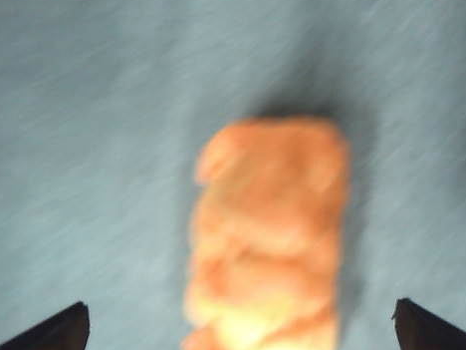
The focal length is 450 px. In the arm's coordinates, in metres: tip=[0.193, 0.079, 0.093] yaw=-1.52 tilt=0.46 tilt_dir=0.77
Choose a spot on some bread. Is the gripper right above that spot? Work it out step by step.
Bread: pixel (264, 269)
Spot straight below the gripper: (279, 285)
Gap right in the picture ≈ -0.006 m
Gap up in the picture ≈ 0.005 m
Picture right, in the arm's axes = (cos(yaw), sin(yaw)) = (cos(-1.52), sin(-1.52)) = (0.051, -0.999)
Picture up, in the arm's axes = (-sin(yaw), cos(yaw)) = (0.999, 0.051)
Move = gap right * picture right + gap up * picture up = -0.006 * (0.051, -0.999) + 0.005 * (0.999, 0.051) = (0.005, 0.006) m
Goal = tip + move = (0.193, 0.079) + (0.005, 0.006) = (0.198, 0.085) m
Length of the move = sqrt(0.005^2 + 0.006^2) = 0.008 m
Lined up (within 0.02 m)? 0.008 < 0.02, so yes
